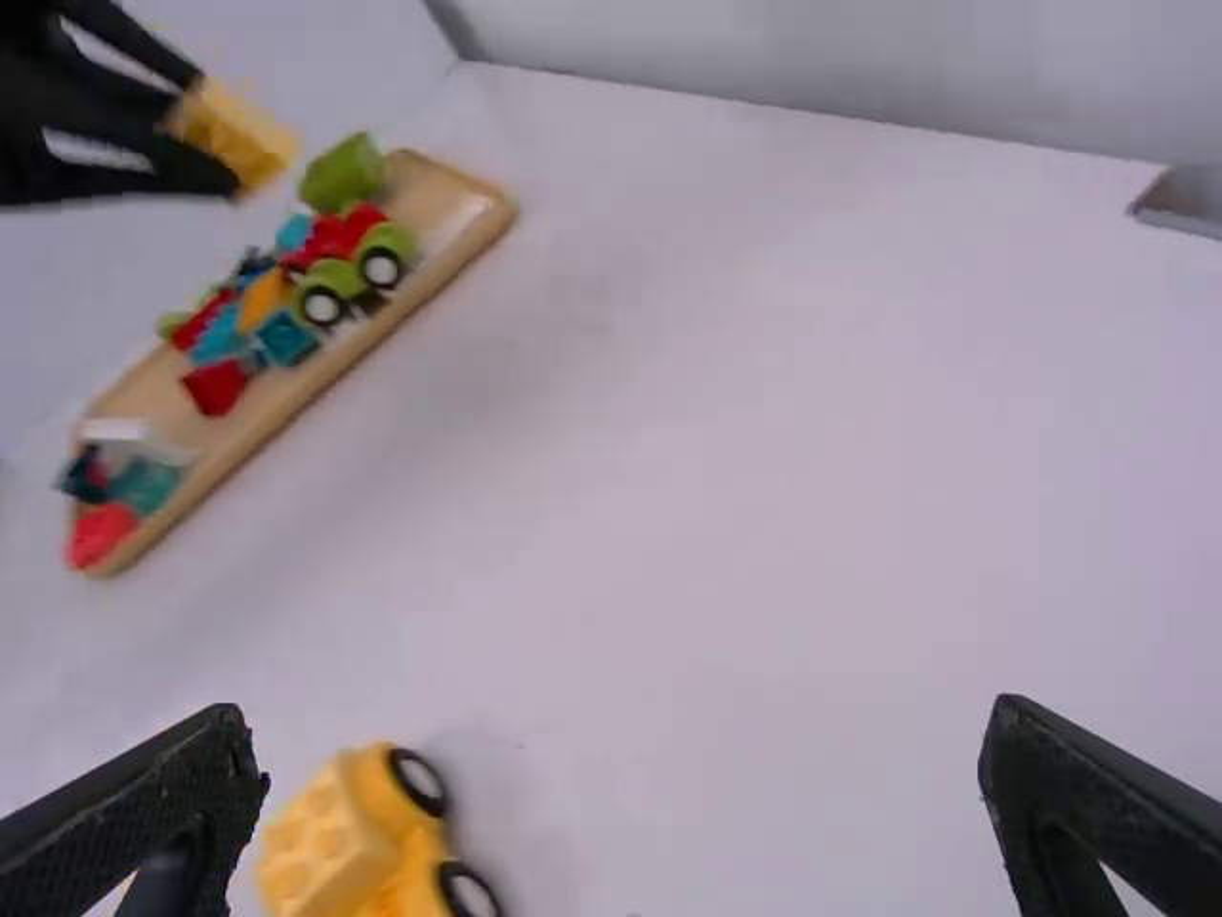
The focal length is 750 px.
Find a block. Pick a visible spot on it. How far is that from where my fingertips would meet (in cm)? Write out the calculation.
Where the fingertips would meet: at (618, 741), depth ≈ 9.5 cm
Block: at (210, 119), depth ≈ 22.9 cm
Forward = object depth - fingertip depth = 22.9 - 9.5 = 13.4 cm
Right of the fingertips ≈ -12.5 cm
Down from the fingertips ≈ -14.2 cm
Straight-line distance = √(forward² + right² + down²) = √(13.4² + (-12.5)² + (-14.2)²) = 23.2 cm
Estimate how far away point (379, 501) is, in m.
0.39
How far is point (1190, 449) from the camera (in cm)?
21.5
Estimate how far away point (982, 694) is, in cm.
20.2
